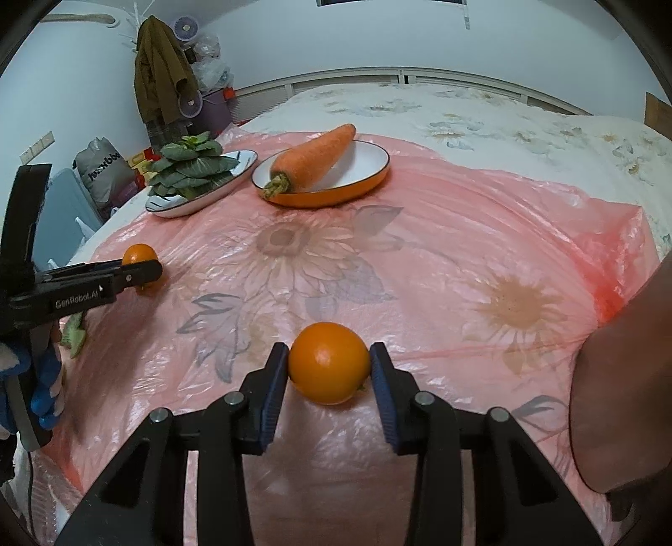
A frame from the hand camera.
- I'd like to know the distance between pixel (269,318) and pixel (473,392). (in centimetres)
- 13 centimetres
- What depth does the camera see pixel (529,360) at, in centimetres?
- 12 centimetres
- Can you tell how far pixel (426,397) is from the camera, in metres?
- 0.08 metres
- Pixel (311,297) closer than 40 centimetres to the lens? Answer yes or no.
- Yes
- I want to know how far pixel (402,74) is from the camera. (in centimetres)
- 120 centimetres
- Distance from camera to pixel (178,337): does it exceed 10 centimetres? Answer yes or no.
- Yes
